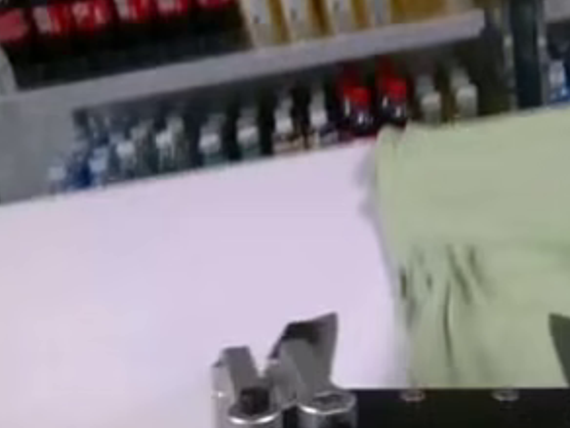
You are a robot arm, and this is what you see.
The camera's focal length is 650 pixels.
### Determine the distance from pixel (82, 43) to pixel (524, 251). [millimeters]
Approximately 1060 millimetres

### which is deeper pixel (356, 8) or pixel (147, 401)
Pixel (356, 8)

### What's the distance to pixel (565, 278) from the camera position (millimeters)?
Approximately 305 millimetres

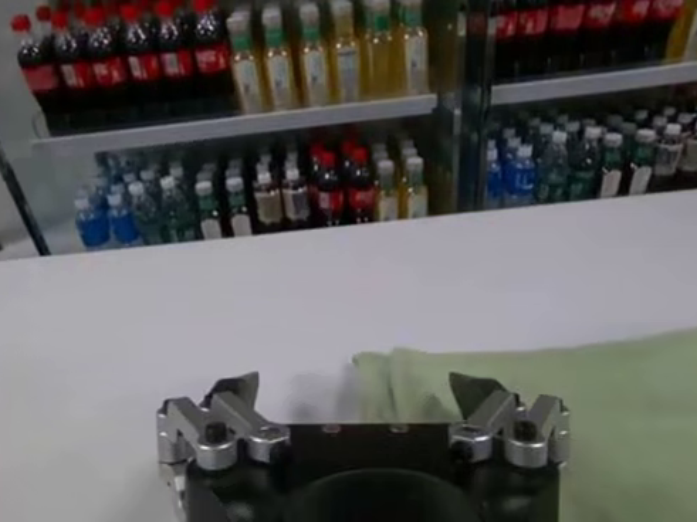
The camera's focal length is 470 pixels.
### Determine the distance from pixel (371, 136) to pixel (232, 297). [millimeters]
Approximately 1015 millimetres

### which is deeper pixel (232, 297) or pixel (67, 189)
Pixel (67, 189)

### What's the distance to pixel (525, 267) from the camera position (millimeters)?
Approximately 329 millimetres

